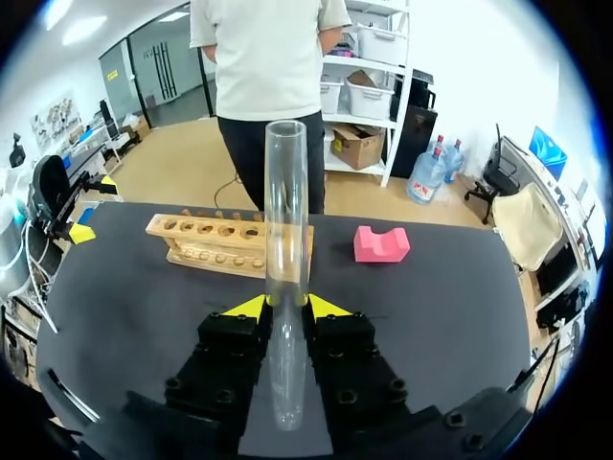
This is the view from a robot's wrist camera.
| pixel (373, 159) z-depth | 147 centimeters |
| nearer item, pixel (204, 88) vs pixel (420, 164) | pixel (420, 164) |
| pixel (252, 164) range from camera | 67 centimeters |
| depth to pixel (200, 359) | 6 centimeters |
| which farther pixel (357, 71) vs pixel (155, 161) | pixel (155, 161) |
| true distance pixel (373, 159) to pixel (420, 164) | 39 centimeters |
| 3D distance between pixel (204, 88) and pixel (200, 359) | 364 centimeters |
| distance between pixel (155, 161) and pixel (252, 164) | 222 centimeters |
